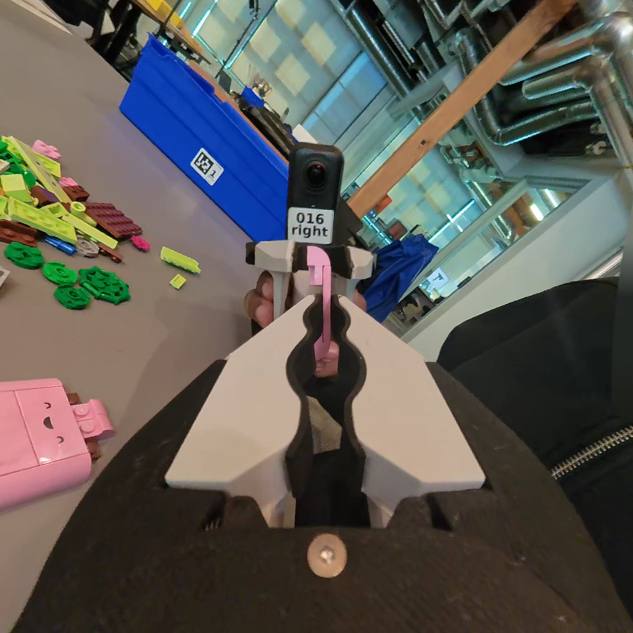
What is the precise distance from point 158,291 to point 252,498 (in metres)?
0.231

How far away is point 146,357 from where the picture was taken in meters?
0.203

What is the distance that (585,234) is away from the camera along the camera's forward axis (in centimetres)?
261.0

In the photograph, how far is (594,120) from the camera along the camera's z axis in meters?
2.839

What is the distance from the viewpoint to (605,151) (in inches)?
105.58

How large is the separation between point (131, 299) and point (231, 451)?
197mm

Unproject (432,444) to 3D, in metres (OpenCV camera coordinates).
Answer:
(0.025, 0.028, 0.069)

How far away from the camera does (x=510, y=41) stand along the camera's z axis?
2.395m

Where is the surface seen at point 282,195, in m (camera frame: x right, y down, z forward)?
(-0.046, -0.170, 0.484)

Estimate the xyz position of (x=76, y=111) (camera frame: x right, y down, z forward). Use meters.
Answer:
(-0.255, -0.217, 0.379)

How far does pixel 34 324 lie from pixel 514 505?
0.206 m

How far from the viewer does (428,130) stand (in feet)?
8.638

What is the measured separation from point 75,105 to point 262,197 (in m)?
0.221

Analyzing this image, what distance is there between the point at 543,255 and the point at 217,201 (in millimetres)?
3027

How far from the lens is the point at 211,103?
455 millimetres

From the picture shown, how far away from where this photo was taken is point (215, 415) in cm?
7.8

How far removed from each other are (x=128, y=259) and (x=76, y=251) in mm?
39

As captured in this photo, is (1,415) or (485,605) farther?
(1,415)

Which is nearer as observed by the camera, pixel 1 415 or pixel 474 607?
pixel 474 607

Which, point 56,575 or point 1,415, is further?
point 1,415

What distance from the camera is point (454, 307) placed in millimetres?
2993
